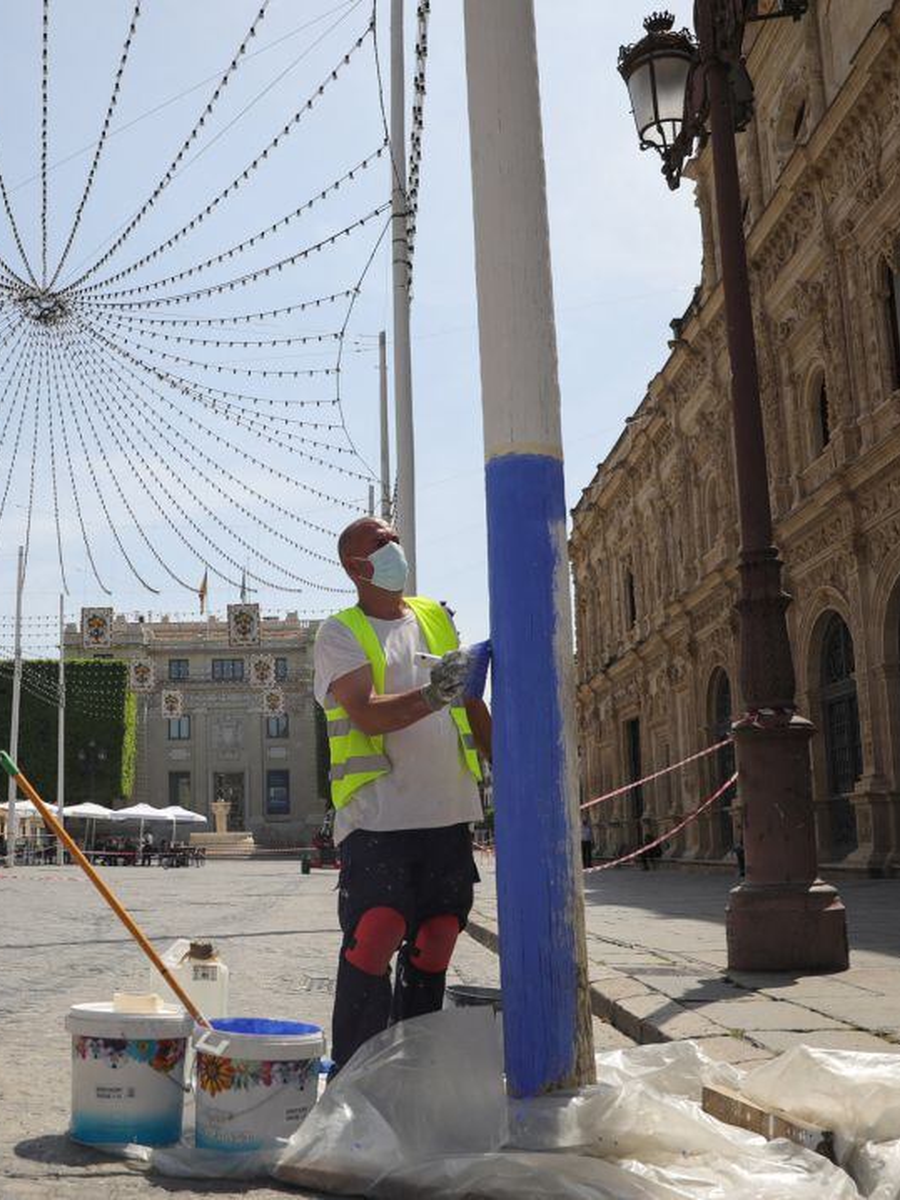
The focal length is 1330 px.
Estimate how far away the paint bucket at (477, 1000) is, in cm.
371.7
